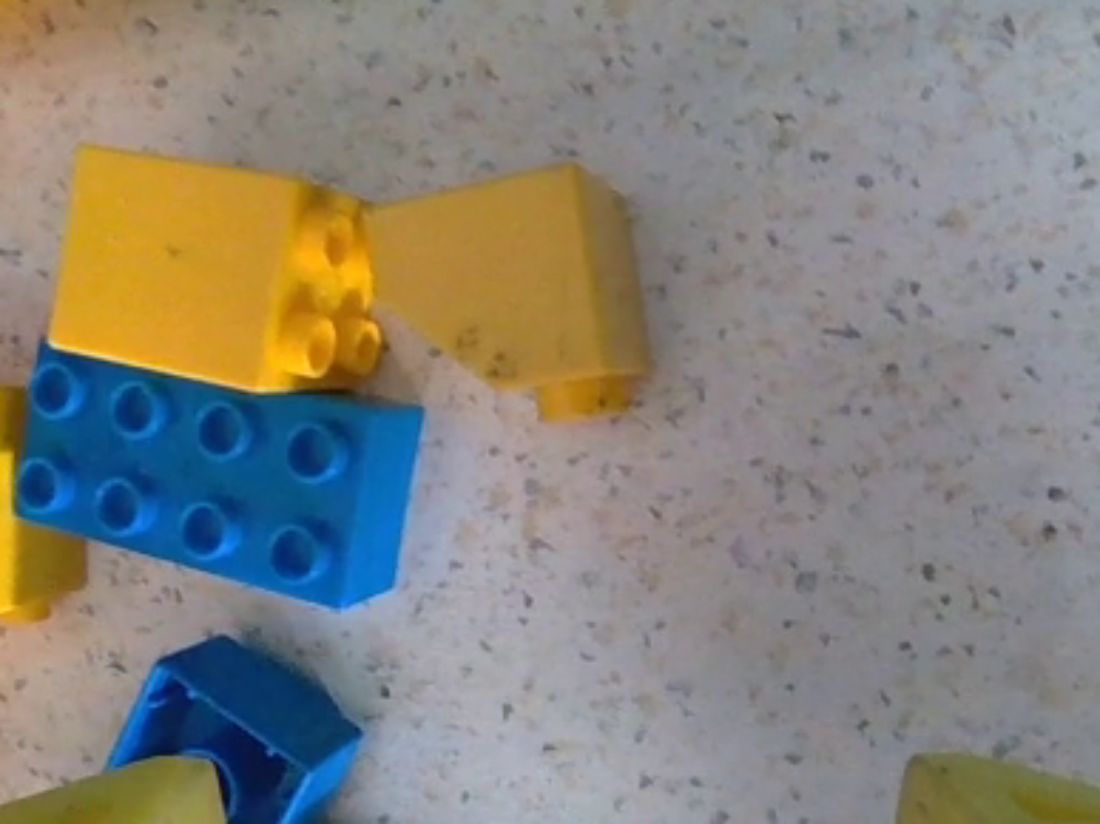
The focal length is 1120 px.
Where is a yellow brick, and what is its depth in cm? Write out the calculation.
Location: (206, 274)
Opposite edges: (209, 381), (241, 168)
Size in pixels = √((241 - 209)² + (381 - 168)²) = 215 px
Physical size ≈ 3.1 cm
Depth = focal length · physical size / size in pixels = 1120 · 3.1 / 215 = 16.1 cm
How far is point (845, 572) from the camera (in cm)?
16.8
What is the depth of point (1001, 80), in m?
0.161
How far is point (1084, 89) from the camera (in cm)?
15.7
